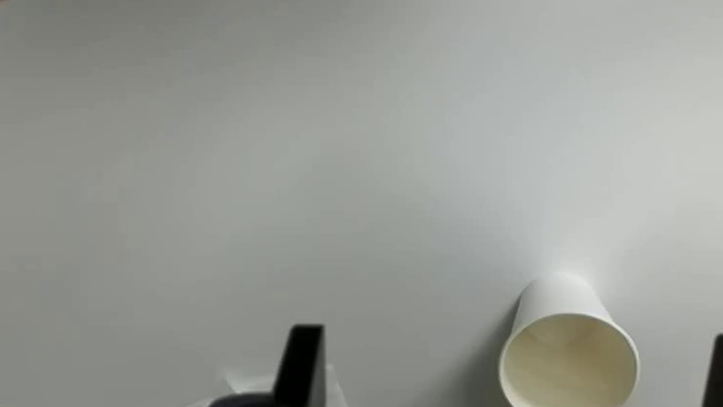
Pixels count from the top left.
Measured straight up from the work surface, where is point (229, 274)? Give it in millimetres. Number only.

0

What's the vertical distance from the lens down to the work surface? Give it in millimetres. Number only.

528

